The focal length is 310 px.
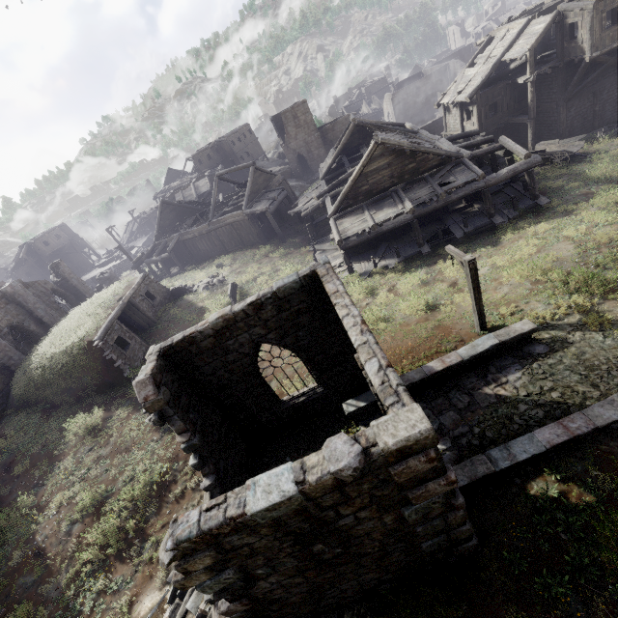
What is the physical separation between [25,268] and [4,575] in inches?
2560

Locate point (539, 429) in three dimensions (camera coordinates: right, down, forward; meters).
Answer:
(5.55, 2.90, 7.45)

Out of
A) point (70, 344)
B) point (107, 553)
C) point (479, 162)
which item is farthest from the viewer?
point (479, 162)

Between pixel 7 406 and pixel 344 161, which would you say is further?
pixel 344 161

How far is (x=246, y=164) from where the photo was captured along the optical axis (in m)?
29.9

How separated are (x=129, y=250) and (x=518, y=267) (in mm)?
53088

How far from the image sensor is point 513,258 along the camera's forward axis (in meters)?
14.6

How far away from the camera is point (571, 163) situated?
20.8 meters

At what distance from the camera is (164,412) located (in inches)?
328

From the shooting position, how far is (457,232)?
61.3 feet

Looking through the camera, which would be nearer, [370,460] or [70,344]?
[370,460]

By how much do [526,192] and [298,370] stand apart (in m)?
17.1

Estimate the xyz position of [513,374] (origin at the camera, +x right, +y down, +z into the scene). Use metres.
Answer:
(6.28, 2.00, 9.50)

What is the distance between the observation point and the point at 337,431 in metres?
10.9

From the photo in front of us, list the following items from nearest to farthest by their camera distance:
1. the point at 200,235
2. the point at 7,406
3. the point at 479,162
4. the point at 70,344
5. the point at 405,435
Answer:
the point at 405,435 → the point at 70,344 → the point at 7,406 → the point at 479,162 → the point at 200,235

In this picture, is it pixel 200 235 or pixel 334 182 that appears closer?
pixel 334 182

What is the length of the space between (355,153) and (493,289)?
2279 centimetres

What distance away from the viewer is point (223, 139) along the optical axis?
176 feet

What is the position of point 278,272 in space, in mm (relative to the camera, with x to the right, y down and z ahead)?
(-2338, -2783, 23750)

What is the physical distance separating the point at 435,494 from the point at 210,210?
3153cm

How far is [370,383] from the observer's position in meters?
6.96

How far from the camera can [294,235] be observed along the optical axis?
99.8ft

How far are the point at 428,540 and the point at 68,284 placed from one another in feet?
106
